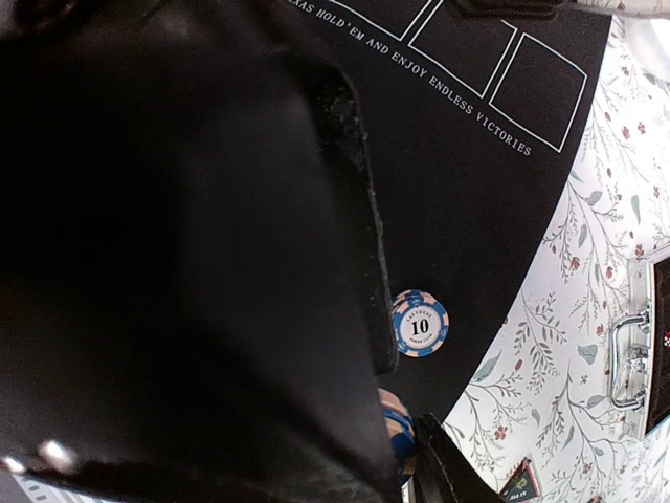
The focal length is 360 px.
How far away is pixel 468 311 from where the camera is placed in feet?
0.789

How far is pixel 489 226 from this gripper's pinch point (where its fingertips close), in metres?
0.198

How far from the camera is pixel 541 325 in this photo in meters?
0.258

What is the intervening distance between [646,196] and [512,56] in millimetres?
218

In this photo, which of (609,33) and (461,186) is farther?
(609,33)

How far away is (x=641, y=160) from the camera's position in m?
0.282

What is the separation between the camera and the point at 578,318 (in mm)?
265

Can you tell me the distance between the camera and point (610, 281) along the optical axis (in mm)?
272

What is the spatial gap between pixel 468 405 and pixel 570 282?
0.136 metres

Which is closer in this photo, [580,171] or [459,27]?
[459,27]

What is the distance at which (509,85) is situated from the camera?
0.247 m

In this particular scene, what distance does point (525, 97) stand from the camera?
24.7 centimetres

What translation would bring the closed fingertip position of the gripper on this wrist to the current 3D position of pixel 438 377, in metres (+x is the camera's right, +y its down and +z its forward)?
(0.071, 0.039, 0.143)

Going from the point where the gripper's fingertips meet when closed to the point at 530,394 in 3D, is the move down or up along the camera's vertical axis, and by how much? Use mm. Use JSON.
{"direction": "down", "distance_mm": 72}

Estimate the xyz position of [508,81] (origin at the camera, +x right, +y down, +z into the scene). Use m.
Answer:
(0.140, -0.137, 0.247)

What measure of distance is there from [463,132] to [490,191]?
4.8cm

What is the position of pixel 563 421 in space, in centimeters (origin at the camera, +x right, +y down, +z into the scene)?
(21.6, 16.4, 26.5)

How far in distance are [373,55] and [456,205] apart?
0.126 meters

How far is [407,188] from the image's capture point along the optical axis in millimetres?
236

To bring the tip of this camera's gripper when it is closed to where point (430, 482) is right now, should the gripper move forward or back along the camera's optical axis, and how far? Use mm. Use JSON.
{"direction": "back", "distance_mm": 31}

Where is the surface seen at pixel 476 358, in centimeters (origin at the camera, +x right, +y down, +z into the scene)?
(10.2, 8.0, 23.9)

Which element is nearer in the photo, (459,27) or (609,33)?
(459,27)

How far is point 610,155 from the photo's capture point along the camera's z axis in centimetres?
27.3

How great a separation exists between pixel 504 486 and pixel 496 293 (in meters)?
0.192
